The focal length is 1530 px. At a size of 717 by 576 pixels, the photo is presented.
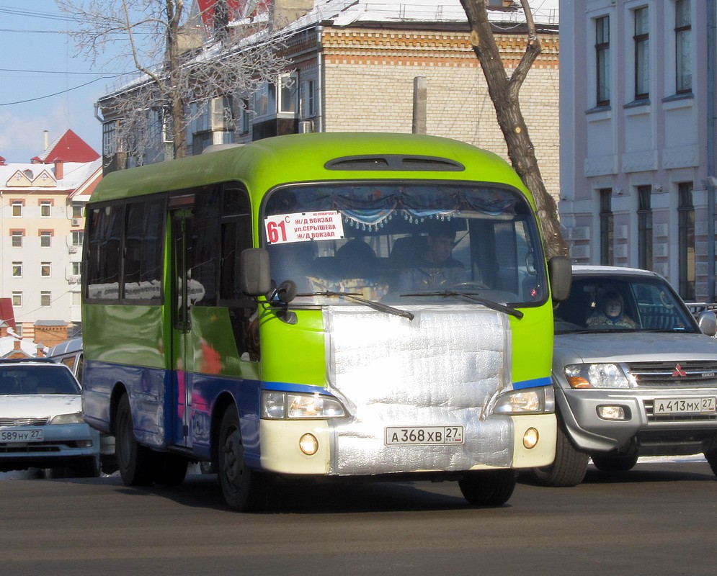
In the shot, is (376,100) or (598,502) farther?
(376,100)

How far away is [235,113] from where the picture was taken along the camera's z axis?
175 ft

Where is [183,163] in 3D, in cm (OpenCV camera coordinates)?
(-142, -101, 1242)

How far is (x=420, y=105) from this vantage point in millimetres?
29766

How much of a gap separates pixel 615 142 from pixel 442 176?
21.8 m

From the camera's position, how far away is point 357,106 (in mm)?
45625

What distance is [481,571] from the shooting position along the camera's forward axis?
25.5ft

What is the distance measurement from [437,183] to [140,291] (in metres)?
3.47

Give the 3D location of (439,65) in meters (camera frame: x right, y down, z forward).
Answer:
(2.43, -6.67, 45.88)

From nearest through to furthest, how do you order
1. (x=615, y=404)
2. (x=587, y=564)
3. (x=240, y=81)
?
(x=587, y=564) < (x=615, y=404) < (x=240, y=81)

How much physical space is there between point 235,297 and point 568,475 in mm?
3537

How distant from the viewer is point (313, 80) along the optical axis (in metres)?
46.5

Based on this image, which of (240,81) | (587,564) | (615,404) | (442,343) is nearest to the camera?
(587,564)

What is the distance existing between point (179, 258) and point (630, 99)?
2076cm

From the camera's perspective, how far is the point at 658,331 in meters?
13.3

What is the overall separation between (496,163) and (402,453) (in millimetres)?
2366

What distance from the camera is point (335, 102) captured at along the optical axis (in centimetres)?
4553

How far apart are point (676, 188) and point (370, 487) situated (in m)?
18.5

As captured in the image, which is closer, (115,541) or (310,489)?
(115,541)

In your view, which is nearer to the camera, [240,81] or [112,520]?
[112,520]

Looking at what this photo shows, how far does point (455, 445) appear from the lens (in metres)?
9.97

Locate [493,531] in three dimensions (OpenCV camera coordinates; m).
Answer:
(0.83, 1.49, 9.39)

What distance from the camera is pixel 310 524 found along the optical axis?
32.5 feet
